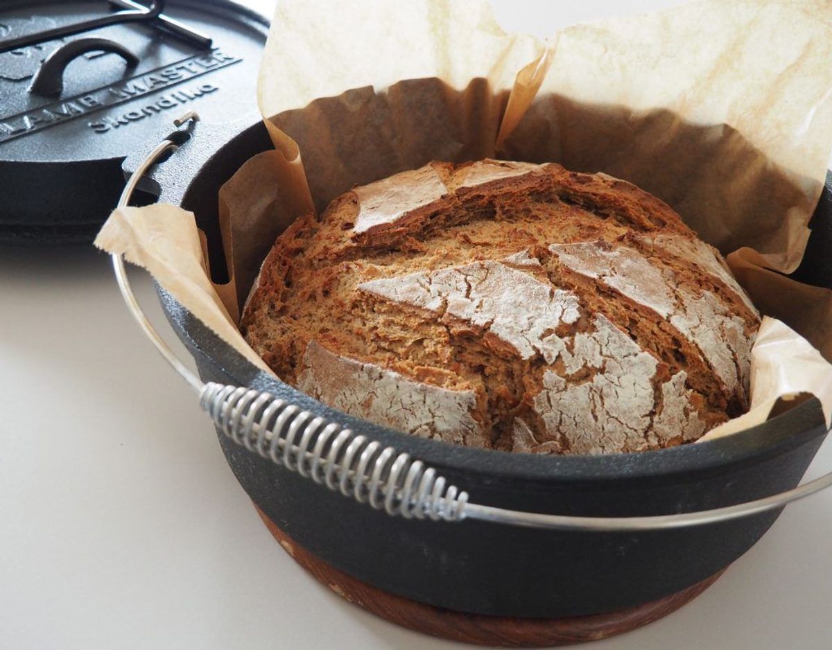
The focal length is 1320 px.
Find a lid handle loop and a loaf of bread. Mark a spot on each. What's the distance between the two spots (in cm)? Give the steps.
Lid handle loop: at (66, 55), depth ~ 72.8 cm
Loaf of bread: at (508, 313), depth ~ 56.1 cm
Difference across the image ~ 27.3 cm
Depth difference = 72.8 - 56.1 = 16.7 cm
Total distance = sqrt(difference across the image**2 + depth difference**2) = sqrt(27.3**2 + 16.7**2) = 32.0 cm
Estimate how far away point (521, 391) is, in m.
0.552
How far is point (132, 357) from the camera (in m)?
0.676
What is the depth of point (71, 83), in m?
0.749
